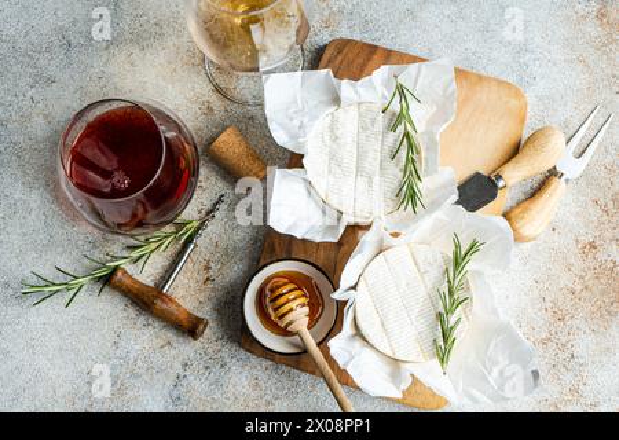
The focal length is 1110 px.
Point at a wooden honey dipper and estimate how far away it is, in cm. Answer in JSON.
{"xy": [297, 322], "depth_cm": 87.5}
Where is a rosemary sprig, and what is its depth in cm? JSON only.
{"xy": [118, 261], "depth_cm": 91.1}
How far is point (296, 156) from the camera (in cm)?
92.9
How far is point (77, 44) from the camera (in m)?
0.955
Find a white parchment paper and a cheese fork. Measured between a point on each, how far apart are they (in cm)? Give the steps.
White parchment paper: at (478, 347), depth ≈ 89.9 cm
Cheese fork: at (555, 184), depth ≈ 93.9 cm
Gap in the image plane ≈ 15.1 cm
Depth gap = 93.9 - 89.9 = 4.0 cm
Straight-line distance = √(gap in the image plane² + depth gap²) = √(15.1² + 4.0²) = 15.6 cm
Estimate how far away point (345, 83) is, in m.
0.915
